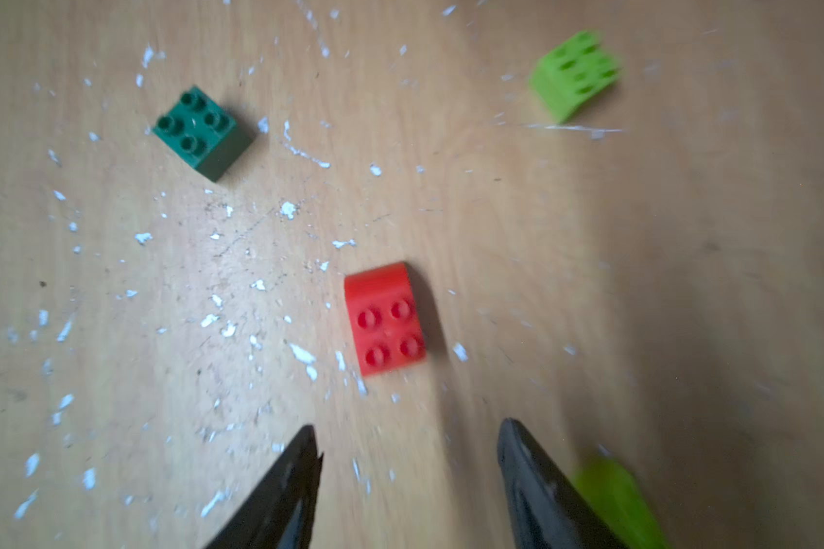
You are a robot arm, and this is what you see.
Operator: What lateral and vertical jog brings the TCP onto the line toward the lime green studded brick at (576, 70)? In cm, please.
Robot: right by 9 centimetres, up by 9 centimetres
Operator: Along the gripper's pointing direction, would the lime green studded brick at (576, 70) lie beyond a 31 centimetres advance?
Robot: no
